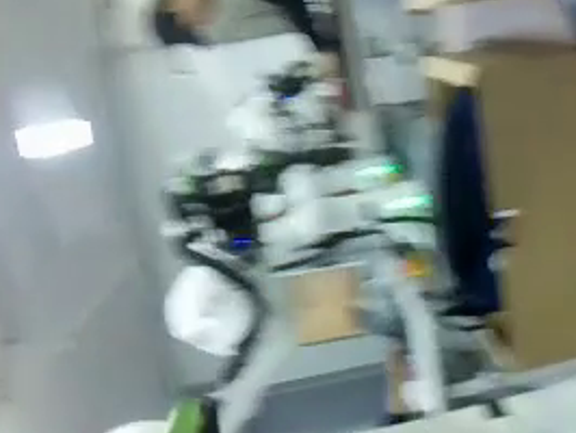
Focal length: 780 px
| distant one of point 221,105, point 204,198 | point 221,105 |
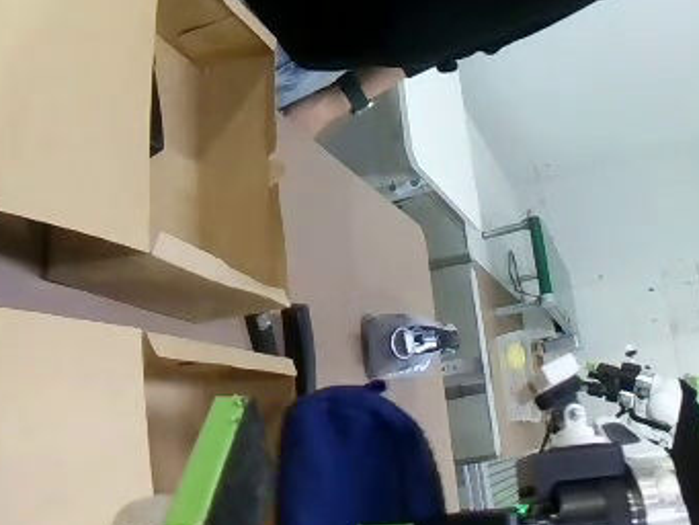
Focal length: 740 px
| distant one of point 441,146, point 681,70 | point 681,70 |
